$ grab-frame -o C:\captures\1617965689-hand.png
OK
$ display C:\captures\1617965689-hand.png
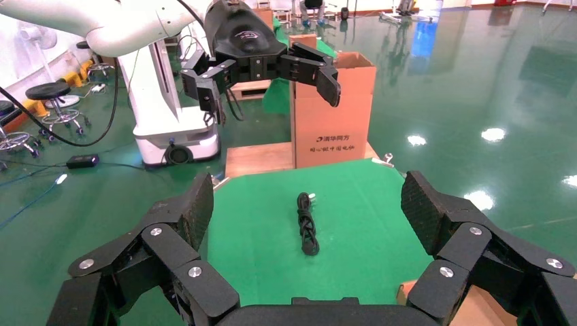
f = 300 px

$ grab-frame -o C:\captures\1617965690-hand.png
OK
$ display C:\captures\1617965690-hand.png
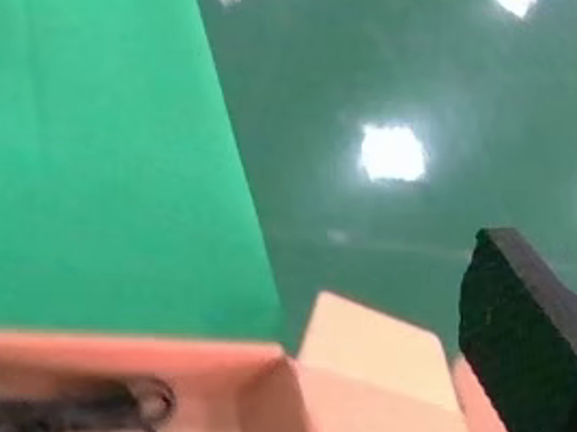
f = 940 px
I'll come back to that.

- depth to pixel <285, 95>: 6 feet
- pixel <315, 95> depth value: 6 feet
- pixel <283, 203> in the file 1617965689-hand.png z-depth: 3 feet
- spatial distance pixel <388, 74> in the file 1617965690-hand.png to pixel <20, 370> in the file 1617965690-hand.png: 5 feet
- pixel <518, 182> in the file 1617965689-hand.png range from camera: 6 feet
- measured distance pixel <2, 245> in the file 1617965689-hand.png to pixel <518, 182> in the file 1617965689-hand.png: 10 feet
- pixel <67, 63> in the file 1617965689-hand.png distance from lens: 12 feet
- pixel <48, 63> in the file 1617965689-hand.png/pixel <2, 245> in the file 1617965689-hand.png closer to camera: Pixel <2, 245> in the file 1617965689-hand.png
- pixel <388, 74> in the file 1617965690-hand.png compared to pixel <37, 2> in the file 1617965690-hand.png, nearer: Pixel <37, 2> in the file 1617965690-hand.png
